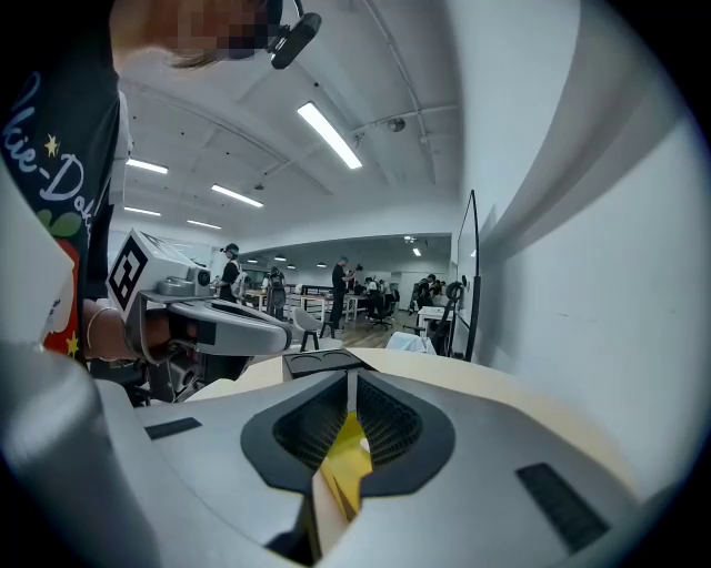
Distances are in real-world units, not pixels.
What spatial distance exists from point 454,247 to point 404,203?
1.270 meters

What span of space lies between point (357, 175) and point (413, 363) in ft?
12.047

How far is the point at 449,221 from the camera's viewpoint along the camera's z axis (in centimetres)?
261.3

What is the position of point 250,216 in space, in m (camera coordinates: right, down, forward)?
(-3.668, -2.520, 5.249)

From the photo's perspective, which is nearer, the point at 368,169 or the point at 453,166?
the point at 453,166

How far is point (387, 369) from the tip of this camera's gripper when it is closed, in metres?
0.531

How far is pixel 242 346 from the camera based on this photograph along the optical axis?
0.393 feet

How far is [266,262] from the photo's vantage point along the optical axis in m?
5.447

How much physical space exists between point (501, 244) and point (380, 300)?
3.365 meters

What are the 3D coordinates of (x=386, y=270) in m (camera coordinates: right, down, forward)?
(0.968, -0.478, 4.766)

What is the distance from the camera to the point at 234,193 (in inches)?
107.16

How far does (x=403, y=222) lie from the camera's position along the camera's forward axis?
3.004 metres

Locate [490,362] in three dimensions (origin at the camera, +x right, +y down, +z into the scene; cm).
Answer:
(114.5, 62.8, 109.0)

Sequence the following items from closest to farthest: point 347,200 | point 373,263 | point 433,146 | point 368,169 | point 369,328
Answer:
point 433,146 < point 368,169 < point 347,200 < point 369,328 < point 373,263

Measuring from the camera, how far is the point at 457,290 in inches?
55.32

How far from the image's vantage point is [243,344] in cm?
12.0

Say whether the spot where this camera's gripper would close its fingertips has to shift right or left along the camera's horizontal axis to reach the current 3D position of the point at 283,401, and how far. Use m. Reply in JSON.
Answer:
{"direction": "left", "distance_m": 0.024}

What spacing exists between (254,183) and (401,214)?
3710mm

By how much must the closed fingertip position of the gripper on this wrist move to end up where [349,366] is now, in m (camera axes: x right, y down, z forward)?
(-0.001, 0.158, 0.311)

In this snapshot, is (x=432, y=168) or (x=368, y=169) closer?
(x=432, y=168)

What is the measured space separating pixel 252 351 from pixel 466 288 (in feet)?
4.797

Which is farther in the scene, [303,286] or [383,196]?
[303,286]

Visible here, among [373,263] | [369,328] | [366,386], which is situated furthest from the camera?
[373,263]

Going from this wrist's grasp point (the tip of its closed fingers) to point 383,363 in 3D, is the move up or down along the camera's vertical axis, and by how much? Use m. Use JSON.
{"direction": "down", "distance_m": 0.246}

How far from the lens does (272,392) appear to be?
0.226ft

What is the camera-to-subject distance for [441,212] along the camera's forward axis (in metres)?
2.668

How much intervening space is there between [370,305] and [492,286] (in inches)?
130.14
